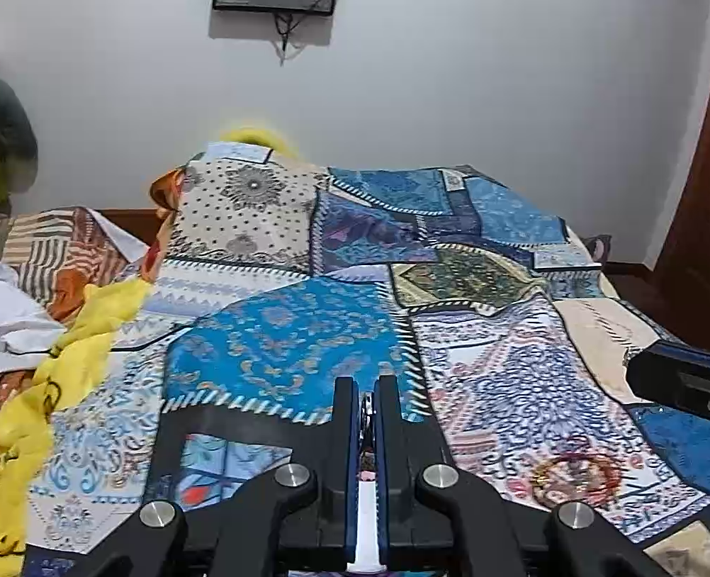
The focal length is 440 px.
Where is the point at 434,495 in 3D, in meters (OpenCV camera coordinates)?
(0.015, 0.038, 0.074)

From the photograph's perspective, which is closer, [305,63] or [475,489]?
[475,489]

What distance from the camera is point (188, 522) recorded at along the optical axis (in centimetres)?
6.9

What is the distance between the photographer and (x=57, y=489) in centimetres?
25.1

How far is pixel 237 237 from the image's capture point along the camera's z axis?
631mm

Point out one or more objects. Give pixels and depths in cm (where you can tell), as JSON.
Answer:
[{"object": "bedspread", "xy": [295, 334], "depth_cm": 40.3}, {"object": "small metal ring", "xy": [365, 415]}]

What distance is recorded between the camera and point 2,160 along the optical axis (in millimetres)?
1180

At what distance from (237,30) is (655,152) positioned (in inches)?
77.00

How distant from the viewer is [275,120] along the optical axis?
1425 millimetres

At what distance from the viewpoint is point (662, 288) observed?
1911 mm

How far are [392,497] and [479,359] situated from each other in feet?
1.121

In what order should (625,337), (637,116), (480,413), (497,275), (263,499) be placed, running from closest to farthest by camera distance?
(263,499)
(480,413)
(625,337)
(497,275)
(637,116)

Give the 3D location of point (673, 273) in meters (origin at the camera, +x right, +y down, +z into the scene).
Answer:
(1.658, -0.069, 1.832)

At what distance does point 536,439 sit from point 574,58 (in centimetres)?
172.8

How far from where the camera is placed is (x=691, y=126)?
1.636 metres

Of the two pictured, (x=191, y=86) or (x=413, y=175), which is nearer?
(x=413, y=175)

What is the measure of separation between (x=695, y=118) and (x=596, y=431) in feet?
7.440

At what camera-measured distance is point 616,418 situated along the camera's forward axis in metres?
0.295
